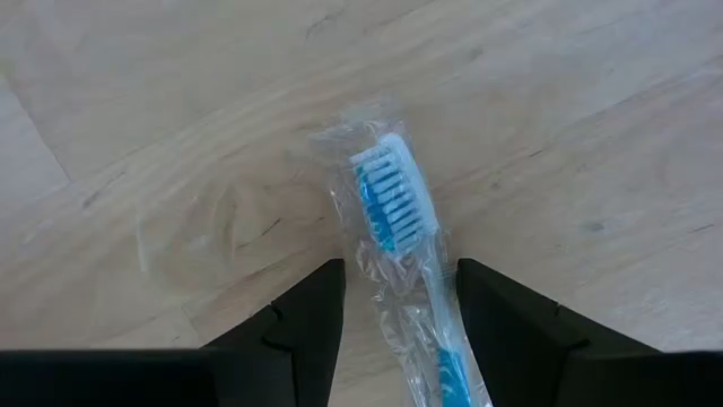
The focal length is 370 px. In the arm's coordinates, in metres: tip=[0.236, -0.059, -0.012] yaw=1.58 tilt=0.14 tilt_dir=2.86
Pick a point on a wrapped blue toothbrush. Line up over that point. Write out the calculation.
Wrapped blue toothbrush: pixel (394, 209)
Spot straight below the gripper: (398, 271)
Gap right in the image ~ -0.003 m
Gap up in the image ~ 0.022 m
Image right, in the arm's axes = (cos(yaw), sin(yaw)) = (cos(1.58), sin(1.58)) = (-0.009, 1.000)
Image up, in the arm's axes = (-sin(yaw), cos(yaw)) = (-1.000, -0.009)
Move = gap right * image right + gap up * image up = -0.003 * (-0.009, 1.000) + 0.022 * (-1.000, -0.009) = (-0.022, -0.003) m
New position = tip + move = (0.236, -0.059) + (-0.022, -0.003) = (0.214, -0.062) m
Length of the move = sqrt((-0.022)**2 + (-0.003)**2) = 0.022 m
Lined up before moving (within 0.02 m)? 0.022 >= 0.02, so no
